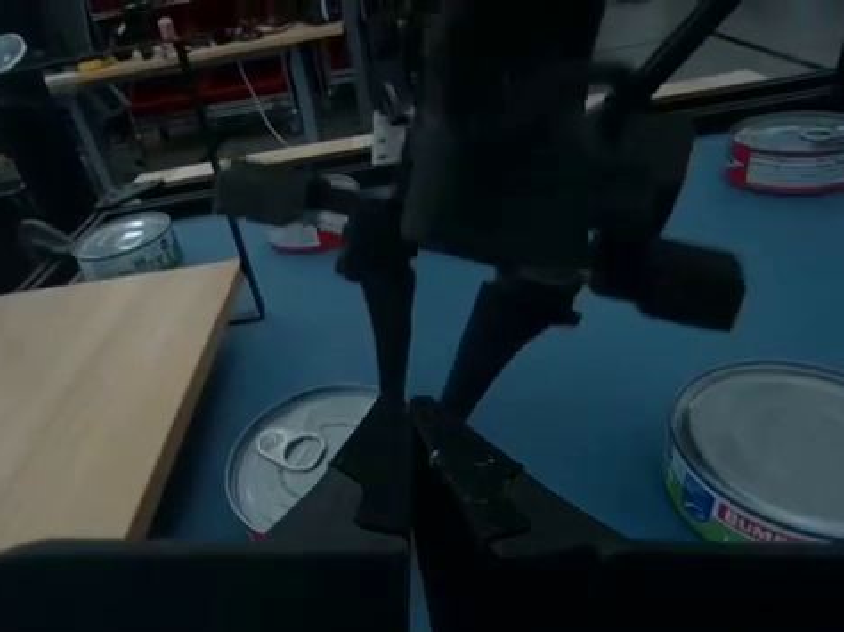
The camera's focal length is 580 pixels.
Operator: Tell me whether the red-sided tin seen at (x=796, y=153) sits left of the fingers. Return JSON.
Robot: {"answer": false}
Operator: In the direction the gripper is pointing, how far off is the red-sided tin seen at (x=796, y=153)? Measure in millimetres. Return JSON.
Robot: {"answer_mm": 314}
